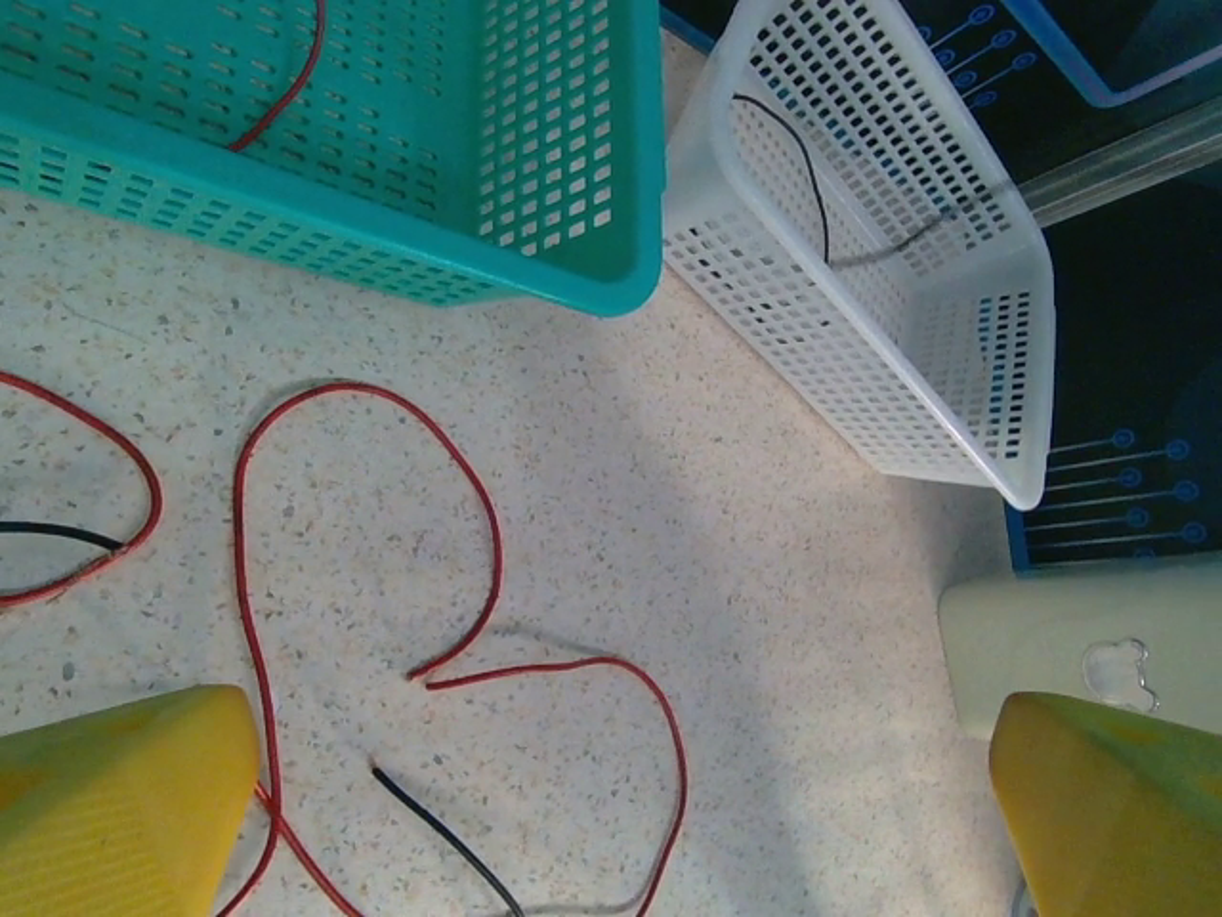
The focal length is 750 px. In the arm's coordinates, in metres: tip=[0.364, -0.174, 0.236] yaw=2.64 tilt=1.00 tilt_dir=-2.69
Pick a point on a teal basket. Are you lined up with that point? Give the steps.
Teal basket: pixel (464, 153)
Where the gripper would land if lowered vertically: (198, 692)
Gap right in the picture ~ 0.077 m
Gap up in the picture ~ 0.250 m
Picture right, in the arm's axes = (cos(yaw), sin(yaw)) = (cos(2.64), sin(2.64)) = (-0.877, 0.481)
Picture up, in the arm's axes = (-sin(yaw), cos(yaw)) = (-0.481, -0.877)
Move = gap right * picture right + gap up * picture up = 0.077 * (-0.877, 0.481) + 0.250 * (-0.481, -0.877) = (-0.188, -0.182) m
Target = tip + move = (0.364, -0.174) + (-0.188, -0.182) = (0.176, -0.356) m
Length of the move = sqrt((-0.188)**2 + (-0.182)**2) = 0.262 m
Lined up (within 0.02 m)? 0.262 >= 0.02, so no
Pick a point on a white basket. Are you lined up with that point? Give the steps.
White basket: pixel (909, 400)
Where the gripper would land if lowered vertically: (198, 692)
Gap right in the picture ~ 0.332 m
Gap up in the picture ~ 0.162 m
Picture right, in the arm's axes = (cos(yaw), sin(yaw)) = (cos(2.64), sin(2.64)) = (-0.877, 0.481)
Picture up, in the arm's axes = (-sin(yaw), cos(yaw)) = (-0.481, -0.877)
Move = gap right * picture right + gap up * picture up = 0.332 * (-0.877, 0.481) + 0.162 * (-0.481, -0.877) = (-0.369, 0.018) m
Target = tip + move = (0.364, -0.174) + (-0.369, 0.018) = (-0.005, -0.156) m
Length of the move = sqrt((-0.369)**2 + 0.018**2) = 0.369 m
Lined up (within 0.02 m)? 0.369 >= 0.02, so no
